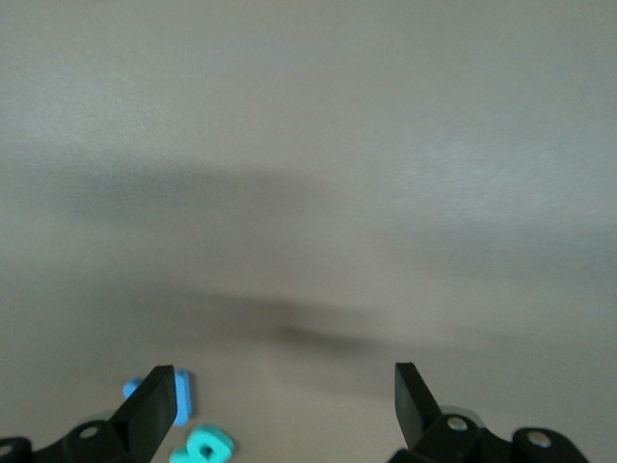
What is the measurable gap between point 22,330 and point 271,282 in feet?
0.519

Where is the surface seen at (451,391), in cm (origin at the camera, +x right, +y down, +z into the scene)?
(8.6, 9.6, 22.5)

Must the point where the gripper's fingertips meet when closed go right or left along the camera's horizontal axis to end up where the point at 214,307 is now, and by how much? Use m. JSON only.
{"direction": "left", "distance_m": 0.047}

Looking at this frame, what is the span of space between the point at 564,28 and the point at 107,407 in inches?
13.62

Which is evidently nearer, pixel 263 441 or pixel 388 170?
pixel 388 170

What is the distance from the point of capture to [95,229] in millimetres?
219

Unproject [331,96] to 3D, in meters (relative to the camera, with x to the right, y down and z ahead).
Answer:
(0.011, -0.075, 0.206)

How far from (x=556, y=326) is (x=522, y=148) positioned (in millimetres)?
107

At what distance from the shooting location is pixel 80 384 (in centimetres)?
23.2

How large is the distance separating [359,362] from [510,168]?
0.466 feet

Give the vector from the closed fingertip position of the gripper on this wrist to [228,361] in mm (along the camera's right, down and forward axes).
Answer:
(-39, 18, 63)

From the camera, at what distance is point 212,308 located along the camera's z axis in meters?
0.223

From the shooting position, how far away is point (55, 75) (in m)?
0.208

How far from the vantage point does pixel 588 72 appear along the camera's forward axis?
0.201 metres

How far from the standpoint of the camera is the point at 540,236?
212 millimetres

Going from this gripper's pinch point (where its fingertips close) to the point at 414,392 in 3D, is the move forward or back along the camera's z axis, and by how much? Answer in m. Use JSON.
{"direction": "back", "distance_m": 0.039}

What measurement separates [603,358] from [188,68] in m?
0.294

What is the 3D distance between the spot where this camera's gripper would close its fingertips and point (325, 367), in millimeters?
68

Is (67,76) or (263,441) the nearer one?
(67,76)

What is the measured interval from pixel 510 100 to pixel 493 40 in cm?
3.3

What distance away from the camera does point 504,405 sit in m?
0.225

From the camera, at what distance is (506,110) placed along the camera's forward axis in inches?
8.03

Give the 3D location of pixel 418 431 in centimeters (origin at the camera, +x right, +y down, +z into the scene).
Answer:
(3.4, 6.2, 11.6)

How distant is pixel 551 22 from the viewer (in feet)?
0.650
